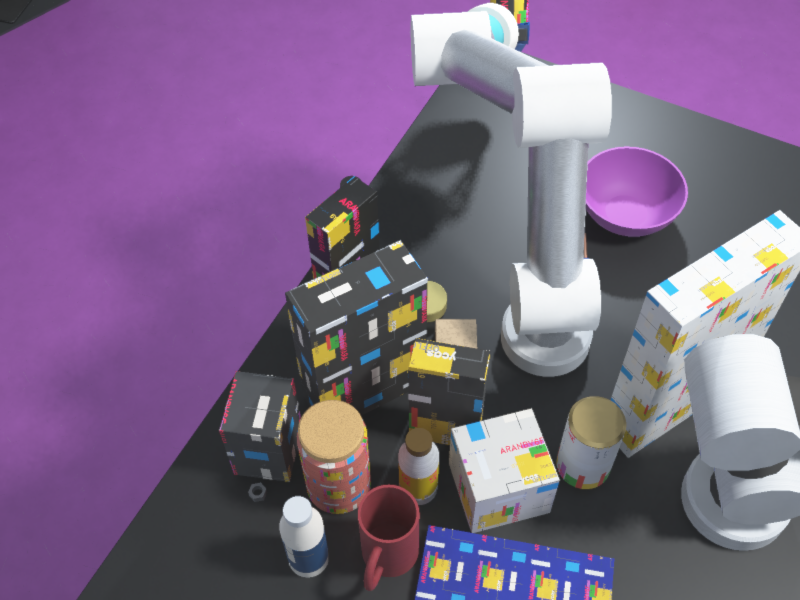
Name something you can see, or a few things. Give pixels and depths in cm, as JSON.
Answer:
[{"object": "box", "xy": [261, 426], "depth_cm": 115.1}]

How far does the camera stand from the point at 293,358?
134.2 cm

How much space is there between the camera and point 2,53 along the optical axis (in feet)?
8.632

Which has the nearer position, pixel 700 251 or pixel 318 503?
pixel 318 503

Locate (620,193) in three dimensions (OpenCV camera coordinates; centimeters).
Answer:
(32.6, -15.7, 149.1)

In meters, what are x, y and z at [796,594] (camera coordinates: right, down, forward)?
(0.455, 0.338, 1.158)

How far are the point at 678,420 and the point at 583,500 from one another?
0.163m

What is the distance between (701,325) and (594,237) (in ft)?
1.404

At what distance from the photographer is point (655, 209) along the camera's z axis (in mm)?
1470

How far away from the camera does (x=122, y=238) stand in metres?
2.284

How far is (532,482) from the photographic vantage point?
1.135m

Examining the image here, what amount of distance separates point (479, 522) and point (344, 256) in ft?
1.245

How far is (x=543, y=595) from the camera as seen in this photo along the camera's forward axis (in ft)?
3.757

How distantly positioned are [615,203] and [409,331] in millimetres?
457

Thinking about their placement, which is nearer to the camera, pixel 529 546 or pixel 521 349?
pixel 529 546

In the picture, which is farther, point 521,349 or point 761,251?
point 521,349

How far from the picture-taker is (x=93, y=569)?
1852 millimetres

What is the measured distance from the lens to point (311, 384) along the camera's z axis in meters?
1.212
